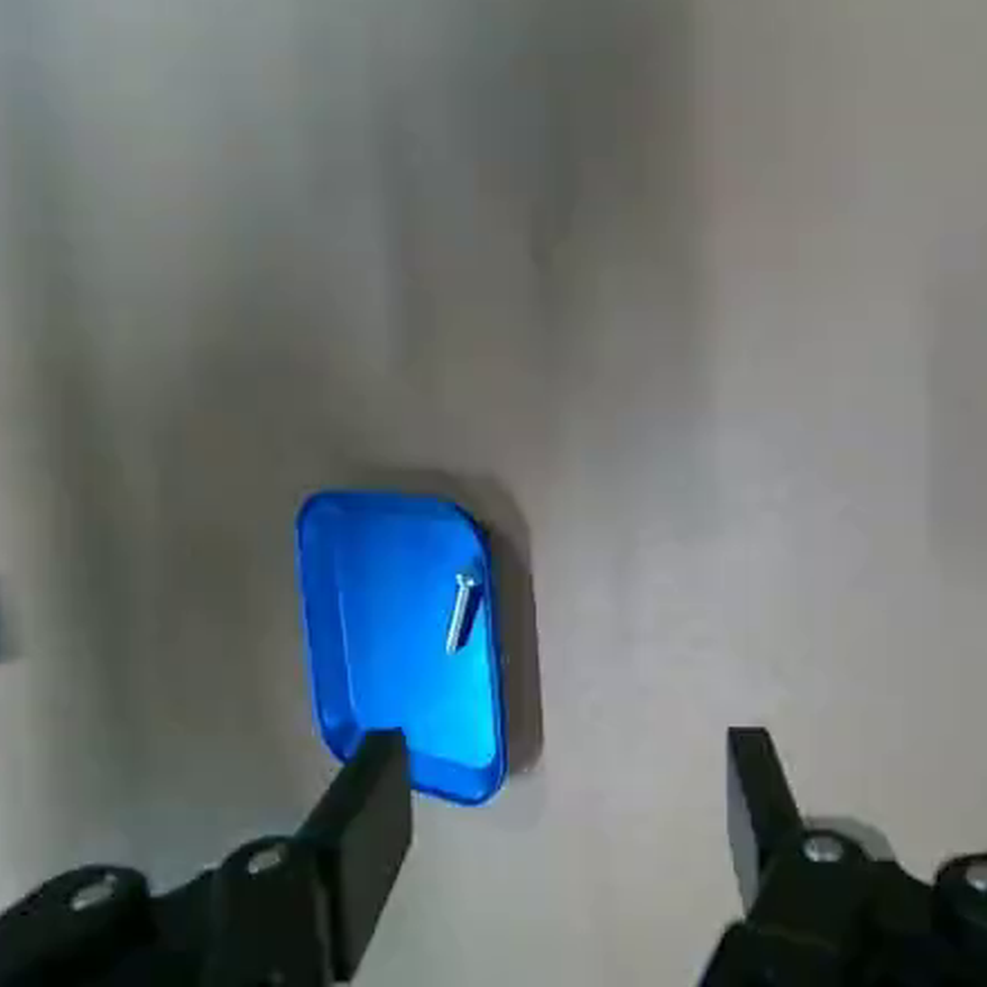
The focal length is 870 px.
Along the gripper's pointing direction, would the small blue tray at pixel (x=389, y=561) lie beyond a 60 mm advance? Write 1 for yes and 0 for no.
1
How far left/right must the TCP travel to sit in line with the small blue tray?
74 mm left
